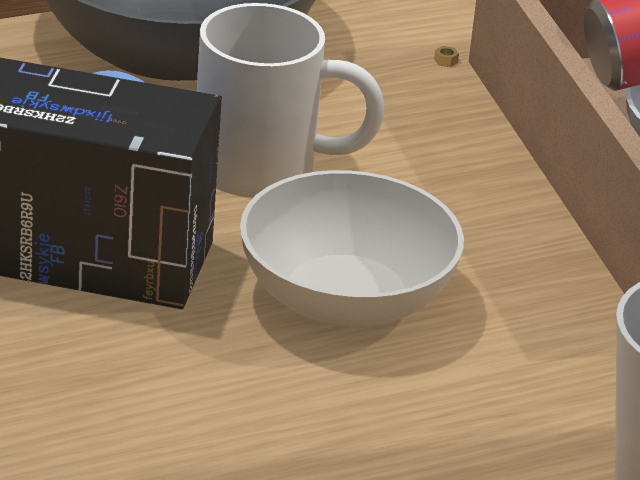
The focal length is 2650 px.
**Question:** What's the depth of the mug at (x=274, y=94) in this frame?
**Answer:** Approximately 144 centimeters

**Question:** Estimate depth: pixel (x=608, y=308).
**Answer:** Approximately 141 centimeters

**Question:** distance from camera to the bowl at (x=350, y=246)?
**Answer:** Approximately 143 centimeters

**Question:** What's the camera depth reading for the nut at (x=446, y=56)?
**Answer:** Approximately 161 centimeters

